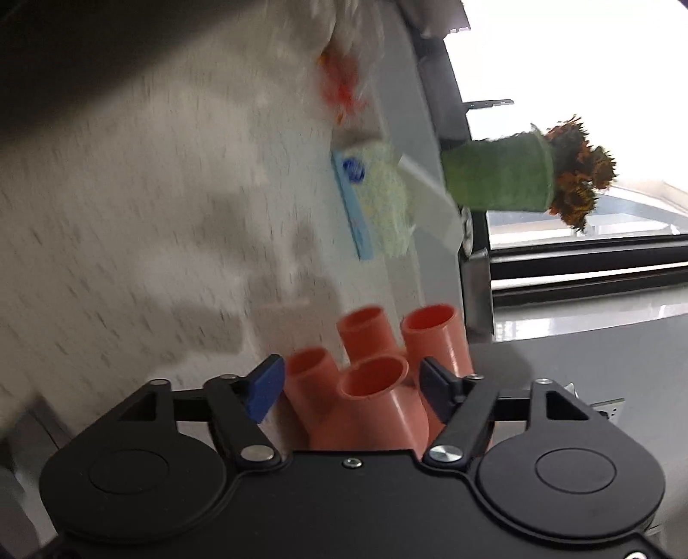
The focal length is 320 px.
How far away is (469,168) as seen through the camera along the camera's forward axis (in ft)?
1.307

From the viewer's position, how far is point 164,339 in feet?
0.409

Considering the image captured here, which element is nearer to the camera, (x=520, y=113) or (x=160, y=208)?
(x=160, y=208)

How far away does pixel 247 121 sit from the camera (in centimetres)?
19.3

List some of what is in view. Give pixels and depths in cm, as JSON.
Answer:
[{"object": "green flower pot", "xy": [499, 172], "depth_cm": 37.8}]

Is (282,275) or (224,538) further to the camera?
(282,275)

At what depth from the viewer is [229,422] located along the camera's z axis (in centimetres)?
7.3

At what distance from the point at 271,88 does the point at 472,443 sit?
0.268 meters

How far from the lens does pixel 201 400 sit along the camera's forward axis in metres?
0.091

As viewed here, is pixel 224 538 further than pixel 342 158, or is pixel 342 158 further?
pixel 342 158

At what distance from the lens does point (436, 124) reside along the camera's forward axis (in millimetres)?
378

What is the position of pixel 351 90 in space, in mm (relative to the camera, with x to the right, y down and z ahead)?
(1, -226, 329)

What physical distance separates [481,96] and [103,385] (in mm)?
668

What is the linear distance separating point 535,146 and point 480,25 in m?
0.325

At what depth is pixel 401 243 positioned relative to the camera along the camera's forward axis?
1.161 ft

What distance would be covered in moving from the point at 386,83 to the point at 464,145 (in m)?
0.142

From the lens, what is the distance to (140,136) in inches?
4.50

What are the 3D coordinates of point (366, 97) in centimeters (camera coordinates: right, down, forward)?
(2.0, -23.3, 35.6)
